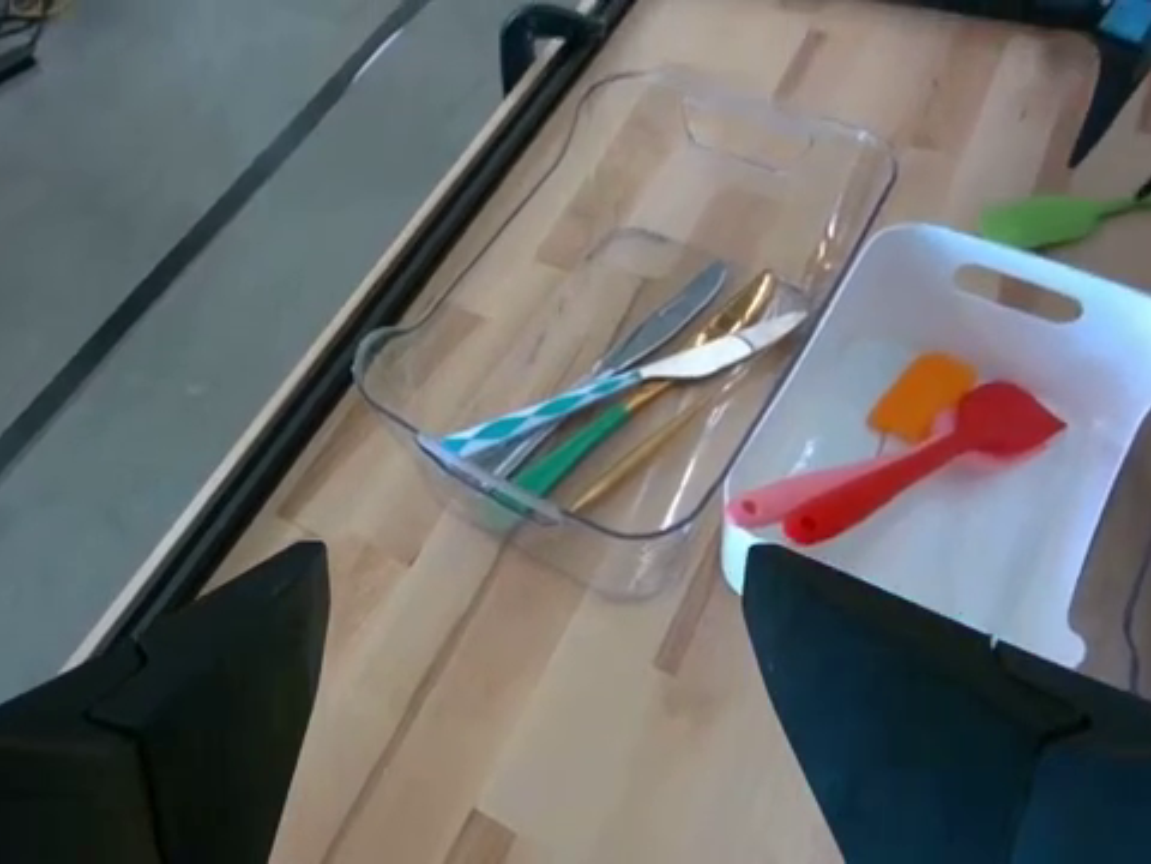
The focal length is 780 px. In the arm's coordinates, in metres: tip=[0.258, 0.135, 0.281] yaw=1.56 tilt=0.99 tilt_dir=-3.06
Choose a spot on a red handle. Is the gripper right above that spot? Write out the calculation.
Red handle: pixel (840, 507)
Where the gripper would land: (585, 859)
Error right in the image ~ 0.115 m
Error up in the image ~ 0.114 m
Image right, in the arm's axes = (cos(yaw), sin(yaw)) = (cos(1.56), sin(1.56)) = (0.011, 1.000)
Image up, in the arm's axes = (-sin(yaw), cos(yaw)) = (-1.000, 0.011)
Move = error right * image right + error up * image up = 0.115 * (0.011, 1.000) + 0.114 * (-1.000, 0.011) = (-0.113, 0.116) m
Goal = tip + move = (0.258, 0.135) + (-0.113, 0.116) = (0.145, 0.251) m
Length of the move = sqrt((-0.113)**2 + 0.116**2) = 0.162 m
Lined up (within 0.02 m)? 0.162 >= 0.02, so no
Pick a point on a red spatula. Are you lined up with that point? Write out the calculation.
Red spatula: pixel (1005, 423)
Where the gripper would land: (585, 859)
Error right in the image ~ 0.225 m
Error up in the image ~ 0.184 m
Image right, in the arm's axes = (cos(yaw), sin(yaw)) = (cos(1.56), sin(1.56)) = (0.011, 1.000)
Image up, in the arm's axes = (-sin(yaw), cos(yaw)) = (-1.000, 0.011)
Move = error right * image right + error up * image up = 0.225 * (0.011, 1.000) + 0.184 * (-1.000, 0.011) = (-0.182, 0.227) m
Goal = tip + move = (0.258, 0.135) + (-0.182, 0.227) = (0.076, 0.362) m
Length of the move = sqrt((-0.182)**2 + 0.227**2) = 0.291 m
Lined up (within 0.02 m)? 0.291 >= 0.02, so no
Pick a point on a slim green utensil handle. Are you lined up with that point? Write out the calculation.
Slim green utensil handle: pixel (552, 466)
Where the gripper would land: (585, 859)
Error right in the image ~ -0.002 m
Error up in the image ~ 0.185 m
Image right, in the arm's axes = (cos(yaw), sin(yaw)) = (cos(1.56), sin(1.56)) = (0.011, 1.000)
Image up, in the arm's axes = (-sin(yaw), cos(yaw)) = (-1.000, 0.011)
Move = error right * image right + error up * image up = -0.002 * (0.011, 1.000) + 0.185 * (-1.000, 0.011) = (-0.185, 0.000) m
Goal = tip + move = (0.258, 0.135) + (-0.185, 0.000) = (0.073, 0.135) m
Length of the move = sqrt((-0.185)**2 + 0.000**2) = 0.185 m
Lined up (within 0.02 m)? 0.185 >= 0.02, so no
